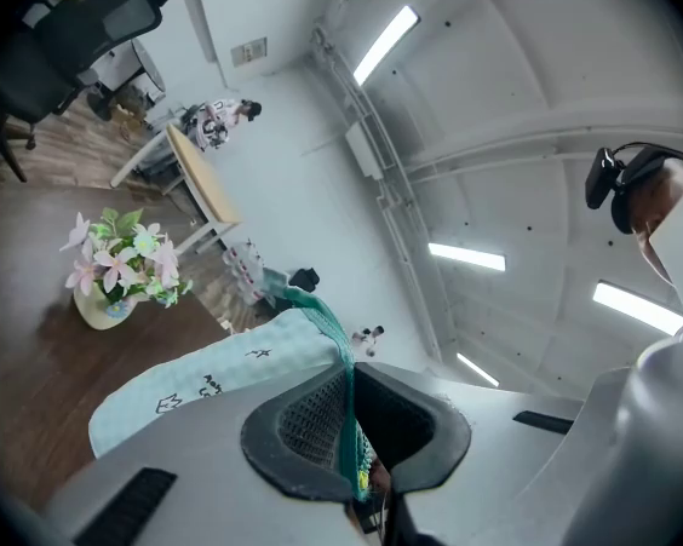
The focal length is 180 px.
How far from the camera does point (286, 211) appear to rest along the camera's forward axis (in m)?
3.001

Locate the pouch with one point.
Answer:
[214,377]

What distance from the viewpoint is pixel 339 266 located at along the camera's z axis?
3.544m

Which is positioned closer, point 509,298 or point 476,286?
point 509,298

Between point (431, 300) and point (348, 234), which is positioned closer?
point (348, 234)

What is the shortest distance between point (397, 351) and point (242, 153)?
5588mm

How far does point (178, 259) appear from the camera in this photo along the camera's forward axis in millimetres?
1533

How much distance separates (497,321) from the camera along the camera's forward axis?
311.7cm

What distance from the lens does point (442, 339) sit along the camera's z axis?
186.61 inches

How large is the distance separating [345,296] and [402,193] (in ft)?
7.385

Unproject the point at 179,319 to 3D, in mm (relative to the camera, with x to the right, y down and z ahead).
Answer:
(-432, 122, 393)

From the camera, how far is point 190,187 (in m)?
2.428

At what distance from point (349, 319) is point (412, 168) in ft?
10.175

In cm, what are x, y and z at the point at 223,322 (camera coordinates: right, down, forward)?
(-123.9, 52.0, 170.9)

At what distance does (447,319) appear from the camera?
14.905 ft

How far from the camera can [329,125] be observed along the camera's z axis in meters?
2.808

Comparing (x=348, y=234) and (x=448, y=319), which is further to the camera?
(x=448, y=319)

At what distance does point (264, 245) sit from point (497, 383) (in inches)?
213.97
